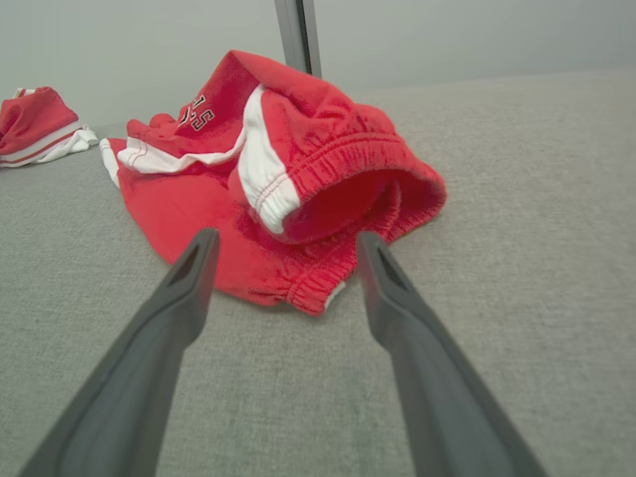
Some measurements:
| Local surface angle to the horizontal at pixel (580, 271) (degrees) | 0° |
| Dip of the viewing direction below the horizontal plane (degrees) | 47° |
